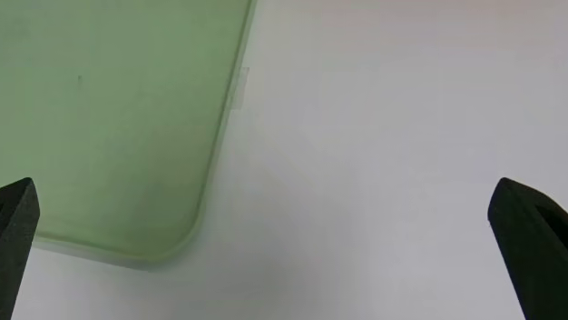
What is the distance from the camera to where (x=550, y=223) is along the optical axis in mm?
110

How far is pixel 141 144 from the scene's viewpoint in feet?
1.219

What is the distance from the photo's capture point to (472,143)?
36.6 cm

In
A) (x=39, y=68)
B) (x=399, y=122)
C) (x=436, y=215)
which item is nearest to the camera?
(x=436, y=215)

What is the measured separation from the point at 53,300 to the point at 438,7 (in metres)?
0.304

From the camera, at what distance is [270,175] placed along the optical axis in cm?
36.2

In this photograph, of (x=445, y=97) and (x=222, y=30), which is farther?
(x=222, y=30)

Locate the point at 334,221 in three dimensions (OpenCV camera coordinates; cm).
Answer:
(2.9, 3.6, 35.0)

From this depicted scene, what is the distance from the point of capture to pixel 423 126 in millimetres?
371

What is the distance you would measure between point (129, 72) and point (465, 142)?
0.712ft

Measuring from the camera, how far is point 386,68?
38.7 cm

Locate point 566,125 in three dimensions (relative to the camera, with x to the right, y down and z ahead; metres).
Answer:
(0.163, -0.019, 0.368)

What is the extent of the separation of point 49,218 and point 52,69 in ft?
0.354

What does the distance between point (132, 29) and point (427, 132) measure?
0.206 metres

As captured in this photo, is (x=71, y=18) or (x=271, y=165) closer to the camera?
(x=271, y=165)

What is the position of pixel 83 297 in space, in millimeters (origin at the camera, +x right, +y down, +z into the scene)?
(-120, 82, 335)

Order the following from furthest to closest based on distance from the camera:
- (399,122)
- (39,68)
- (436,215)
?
(39,68)
(399,122)
(436,215)

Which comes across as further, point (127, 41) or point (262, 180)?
point (127, 41)

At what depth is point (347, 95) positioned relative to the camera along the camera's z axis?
0.381 m

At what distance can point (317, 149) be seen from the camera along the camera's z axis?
36.8 cm

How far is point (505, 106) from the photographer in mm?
374

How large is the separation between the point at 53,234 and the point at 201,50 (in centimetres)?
15.4

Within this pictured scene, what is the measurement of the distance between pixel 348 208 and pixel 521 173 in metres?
0.100
